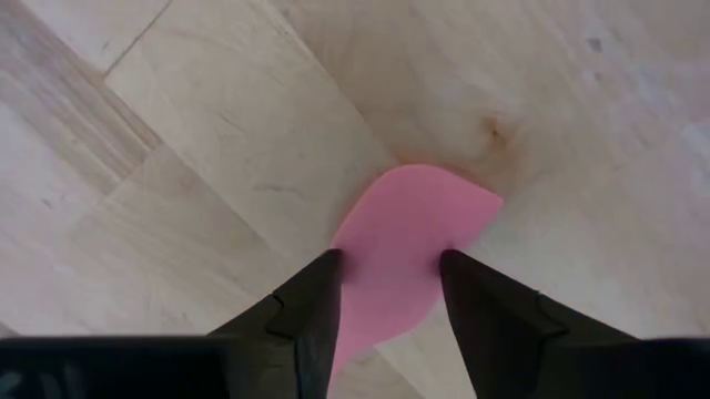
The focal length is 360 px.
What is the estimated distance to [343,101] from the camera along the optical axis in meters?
0.078

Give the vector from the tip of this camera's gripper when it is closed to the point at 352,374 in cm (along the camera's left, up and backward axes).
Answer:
(1.2, -3.5, -0.1)

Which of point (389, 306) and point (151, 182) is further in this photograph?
point (389, 306)

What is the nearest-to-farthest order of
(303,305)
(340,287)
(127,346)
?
1. (127,346)
2. (303,305)
3. (340,287)

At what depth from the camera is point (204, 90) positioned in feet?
0.245

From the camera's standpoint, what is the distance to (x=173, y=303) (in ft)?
0.306

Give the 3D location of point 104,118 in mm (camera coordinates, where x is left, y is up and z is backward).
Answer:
(54, 18, -75)

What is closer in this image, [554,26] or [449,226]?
[554,26]

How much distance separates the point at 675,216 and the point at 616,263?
0.062 ft

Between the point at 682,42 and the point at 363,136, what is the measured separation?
2.89 inches

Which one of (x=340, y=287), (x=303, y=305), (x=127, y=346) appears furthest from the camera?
(x=340, y=287)

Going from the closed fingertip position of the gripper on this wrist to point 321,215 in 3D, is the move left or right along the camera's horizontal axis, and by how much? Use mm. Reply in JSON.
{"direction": "left", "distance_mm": 19}

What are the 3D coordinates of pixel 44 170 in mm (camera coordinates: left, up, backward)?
(69, 7, -78)

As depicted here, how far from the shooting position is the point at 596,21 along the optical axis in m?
0.075

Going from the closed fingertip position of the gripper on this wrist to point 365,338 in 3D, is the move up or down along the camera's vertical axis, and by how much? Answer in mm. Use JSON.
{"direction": "down", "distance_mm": 23}

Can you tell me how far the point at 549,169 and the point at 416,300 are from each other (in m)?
0.051

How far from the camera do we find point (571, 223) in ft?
0.306

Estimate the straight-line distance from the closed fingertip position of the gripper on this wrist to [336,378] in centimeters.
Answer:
4.1

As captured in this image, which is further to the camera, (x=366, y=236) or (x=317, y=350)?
(x=366, y=236)

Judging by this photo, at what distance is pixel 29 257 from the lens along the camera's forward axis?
0.085 m

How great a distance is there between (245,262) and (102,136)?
1.66 inches

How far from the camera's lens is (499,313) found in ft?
0.232

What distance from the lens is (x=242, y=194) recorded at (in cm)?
8.4

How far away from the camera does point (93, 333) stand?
95 mm

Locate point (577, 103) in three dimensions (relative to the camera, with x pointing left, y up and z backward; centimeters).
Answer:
(-5.1, 2.2, -8.1)

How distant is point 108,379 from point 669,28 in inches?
4.54
